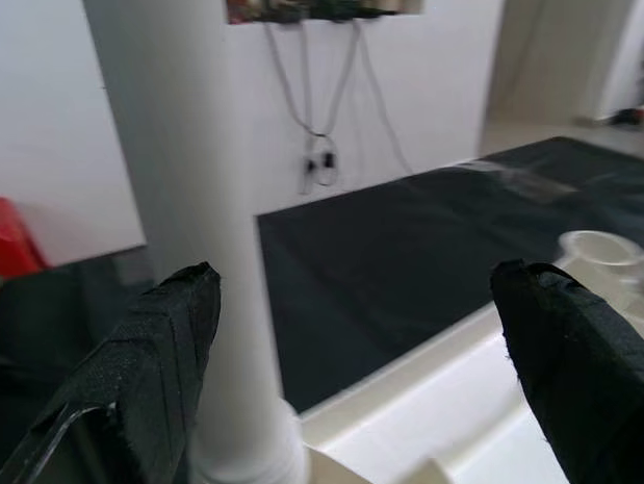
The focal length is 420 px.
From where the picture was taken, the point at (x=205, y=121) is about 13 cm away.
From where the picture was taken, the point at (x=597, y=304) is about 8 cm away.
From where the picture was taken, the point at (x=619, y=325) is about 7 cm away.
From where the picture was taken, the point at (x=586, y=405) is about 7 cm away.
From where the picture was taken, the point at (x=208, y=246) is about 14 cm away.
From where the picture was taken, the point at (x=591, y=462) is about 7 cm away.
